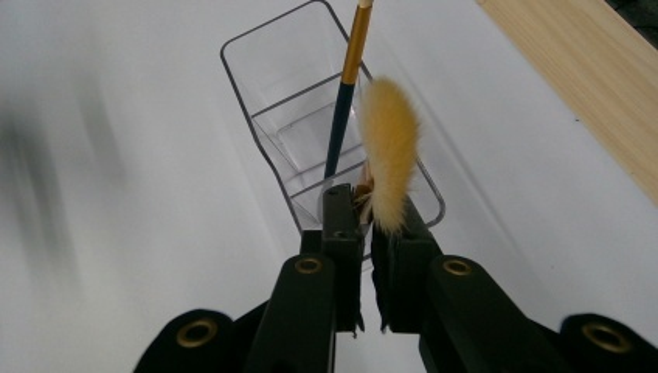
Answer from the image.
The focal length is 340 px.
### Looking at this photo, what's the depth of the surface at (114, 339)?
Approximately 24.6 centimetres

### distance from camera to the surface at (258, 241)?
Approximately 24.9 centimetres

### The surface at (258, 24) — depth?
Approximately 30.5 centimetres

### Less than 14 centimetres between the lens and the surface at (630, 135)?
No

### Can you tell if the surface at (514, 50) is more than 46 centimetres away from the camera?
No

